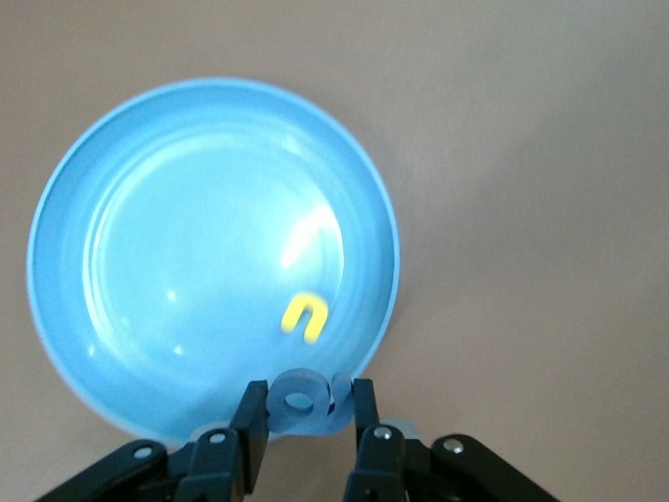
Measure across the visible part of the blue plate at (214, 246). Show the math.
Real size: about 19.6 cm
Opposite edges: (34, 317), (382, 183)
Size in pixels = sqrt((382 - 34)^2 + (317 - 183)^2) = 373 px
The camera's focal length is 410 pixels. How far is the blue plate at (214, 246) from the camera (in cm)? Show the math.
Distance = focal length * real size / size in pixels = 410 * 19.6 / 373 = 21.5 cm
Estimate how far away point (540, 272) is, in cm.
24.6
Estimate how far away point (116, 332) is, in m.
0.227
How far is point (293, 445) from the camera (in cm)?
23.3
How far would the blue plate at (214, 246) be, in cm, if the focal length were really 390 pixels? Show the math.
Distance = focal length * real size / size in pixels = 390 * 19.6 / 373 = 20.5 cm
